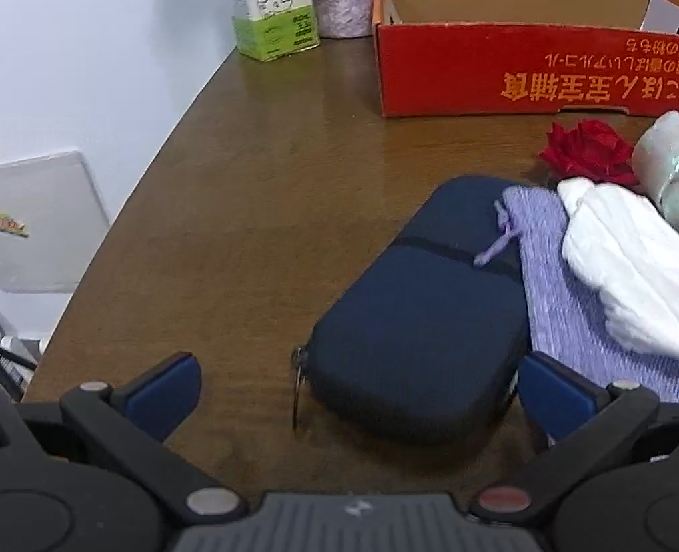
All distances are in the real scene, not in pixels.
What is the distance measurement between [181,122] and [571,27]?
0.317 m

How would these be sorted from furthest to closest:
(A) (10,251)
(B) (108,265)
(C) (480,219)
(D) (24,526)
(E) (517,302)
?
(A) (10,251) > (B) (108,265) > (C) (480,219) > (E) (517,302) > (D) (24,526)

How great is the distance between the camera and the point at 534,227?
0.182 meters

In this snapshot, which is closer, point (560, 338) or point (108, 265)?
point (560, 338)

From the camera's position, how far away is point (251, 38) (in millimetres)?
483

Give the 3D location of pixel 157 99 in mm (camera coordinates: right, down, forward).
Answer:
(-287, -268, 705)

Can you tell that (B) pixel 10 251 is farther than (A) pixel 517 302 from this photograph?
Yes

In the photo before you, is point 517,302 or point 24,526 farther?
point 517,302

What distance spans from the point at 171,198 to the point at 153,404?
0.715 ft

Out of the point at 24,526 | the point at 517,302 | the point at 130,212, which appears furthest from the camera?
the point at 130,212

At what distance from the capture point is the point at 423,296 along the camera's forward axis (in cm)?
17.8

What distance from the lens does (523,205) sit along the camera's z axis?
189 millimetres

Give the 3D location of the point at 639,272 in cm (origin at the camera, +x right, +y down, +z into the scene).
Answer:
(11.4, 0.1, 16.6)

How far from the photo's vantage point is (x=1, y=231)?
889 mm

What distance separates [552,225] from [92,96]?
757mm

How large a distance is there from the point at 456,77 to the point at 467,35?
3.3 centimetres

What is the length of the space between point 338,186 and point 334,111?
0.109 m

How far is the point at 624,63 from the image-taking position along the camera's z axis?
0.291 m

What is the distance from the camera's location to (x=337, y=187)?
290 mm

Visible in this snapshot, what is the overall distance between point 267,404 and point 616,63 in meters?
0.319

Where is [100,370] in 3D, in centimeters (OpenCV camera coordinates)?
(-10.8, 4.4, 20.5)

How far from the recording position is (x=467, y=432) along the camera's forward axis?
0.148 meters

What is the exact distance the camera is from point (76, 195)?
82.2 cm
